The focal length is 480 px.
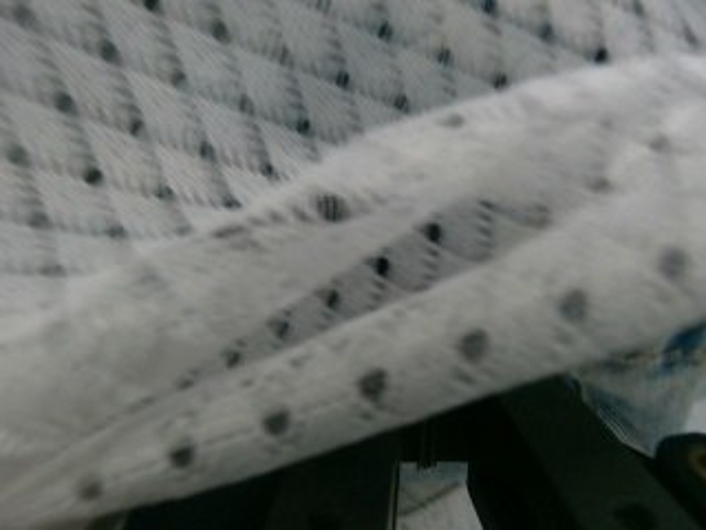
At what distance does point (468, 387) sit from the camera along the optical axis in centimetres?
7.1

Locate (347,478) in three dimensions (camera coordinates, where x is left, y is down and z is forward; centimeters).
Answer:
(0.1, 2.6, 5.7)

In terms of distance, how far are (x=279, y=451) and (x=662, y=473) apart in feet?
0.158

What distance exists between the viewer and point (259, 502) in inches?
2.30

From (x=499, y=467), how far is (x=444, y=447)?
15 mm

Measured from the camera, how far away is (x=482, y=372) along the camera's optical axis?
0.233 ft

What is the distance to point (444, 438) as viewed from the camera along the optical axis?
0.262 ft

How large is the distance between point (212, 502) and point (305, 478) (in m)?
0.012

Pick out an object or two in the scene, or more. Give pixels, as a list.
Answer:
- dotted mesh (358, 321)

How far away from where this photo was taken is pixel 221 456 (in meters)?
0.061

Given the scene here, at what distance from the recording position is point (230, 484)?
0.061 metres

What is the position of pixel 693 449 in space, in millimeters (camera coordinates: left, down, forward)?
(-44, 24, 60)

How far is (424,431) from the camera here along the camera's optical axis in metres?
0.079

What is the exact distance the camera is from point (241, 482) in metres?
0.061
